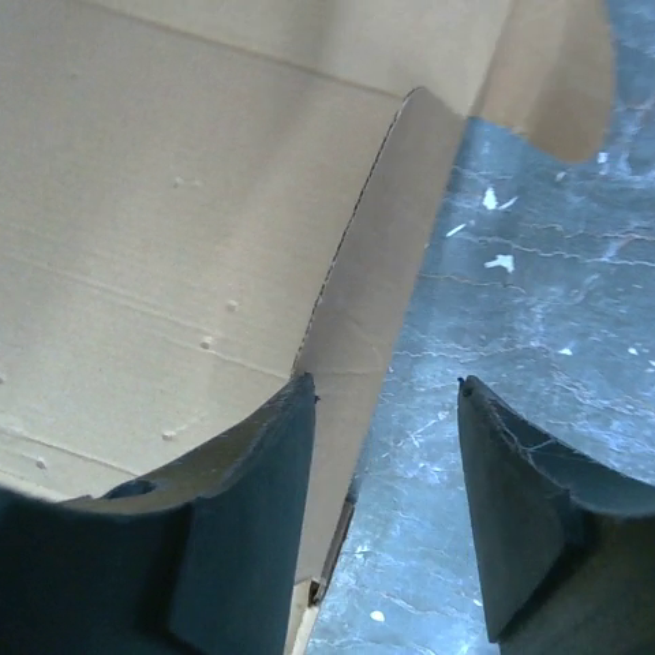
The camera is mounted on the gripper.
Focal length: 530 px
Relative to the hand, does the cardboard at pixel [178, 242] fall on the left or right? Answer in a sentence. For alignment with the cardboard, the direction of travel is left.
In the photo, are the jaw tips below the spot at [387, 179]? Yes.
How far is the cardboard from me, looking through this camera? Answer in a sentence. The camera sees the cardboard at a depth of 7.8 in.
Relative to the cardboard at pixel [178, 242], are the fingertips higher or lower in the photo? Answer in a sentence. In the photo, the fingertips appear lower than the cardboard at pixel [178, 242].
